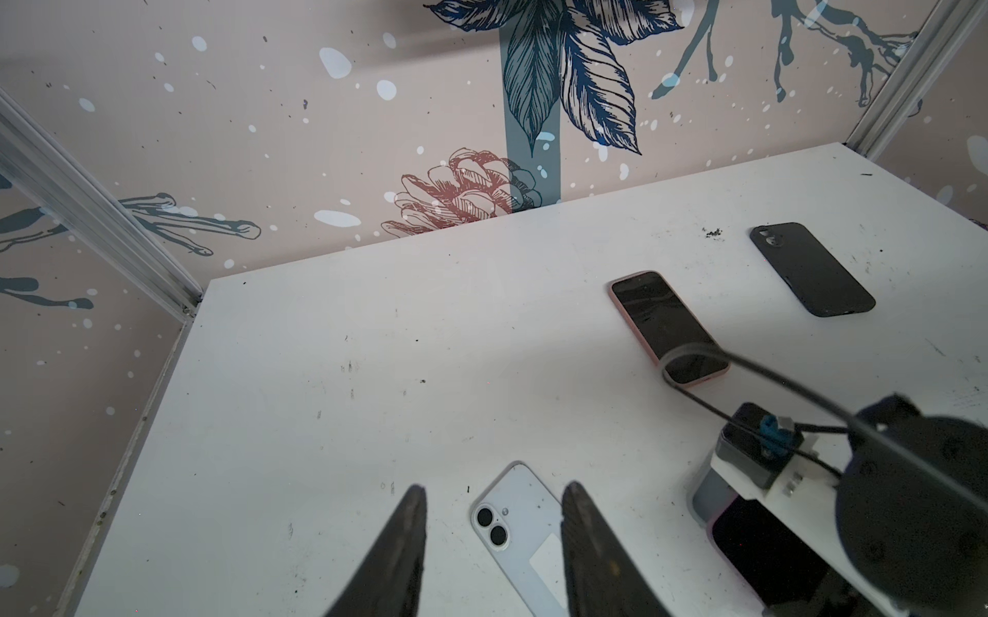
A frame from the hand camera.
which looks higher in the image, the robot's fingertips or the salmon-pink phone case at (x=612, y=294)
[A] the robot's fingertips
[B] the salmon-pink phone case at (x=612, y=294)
[B]
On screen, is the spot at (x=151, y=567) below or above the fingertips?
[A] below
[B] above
[A]
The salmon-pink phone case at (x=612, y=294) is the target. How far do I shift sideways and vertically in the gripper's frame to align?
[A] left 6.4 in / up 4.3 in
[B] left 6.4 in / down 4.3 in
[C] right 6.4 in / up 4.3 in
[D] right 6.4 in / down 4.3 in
[D]
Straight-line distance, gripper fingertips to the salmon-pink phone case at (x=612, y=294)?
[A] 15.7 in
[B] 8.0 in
[A]
